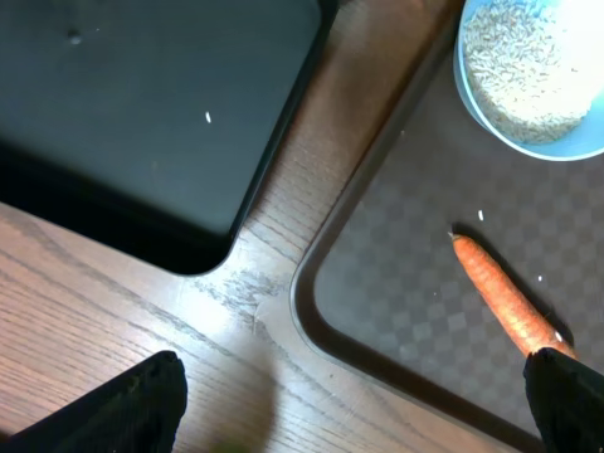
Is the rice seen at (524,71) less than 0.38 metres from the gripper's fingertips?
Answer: Yes.
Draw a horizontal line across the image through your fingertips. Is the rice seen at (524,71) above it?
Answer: Yes.
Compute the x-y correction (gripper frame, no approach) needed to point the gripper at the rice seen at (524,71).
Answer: Right by 0.101 metres; up by 0.050 metres.
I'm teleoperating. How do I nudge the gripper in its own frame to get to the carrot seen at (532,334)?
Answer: Right by 0.117 metres; down by 0.106 metres; forward by 0.137 metres.
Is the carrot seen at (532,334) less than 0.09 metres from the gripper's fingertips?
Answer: No.
